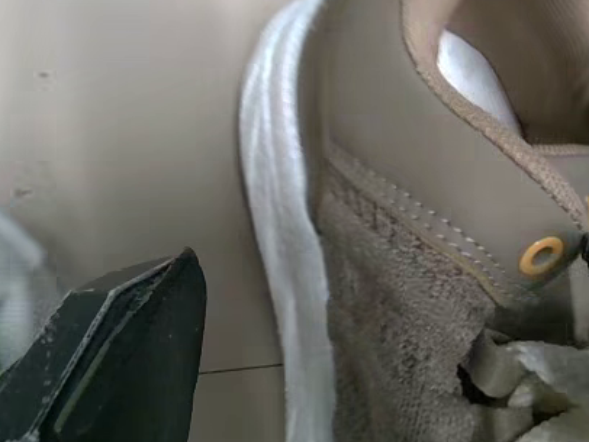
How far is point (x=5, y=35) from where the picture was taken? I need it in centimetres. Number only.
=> 17.8
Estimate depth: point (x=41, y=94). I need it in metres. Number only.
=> 0.170
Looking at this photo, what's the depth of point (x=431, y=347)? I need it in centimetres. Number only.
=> 9.2
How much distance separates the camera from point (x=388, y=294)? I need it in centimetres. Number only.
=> 9.6
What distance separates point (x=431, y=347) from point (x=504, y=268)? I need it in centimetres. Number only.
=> 1.7
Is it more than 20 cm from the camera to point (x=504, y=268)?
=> No
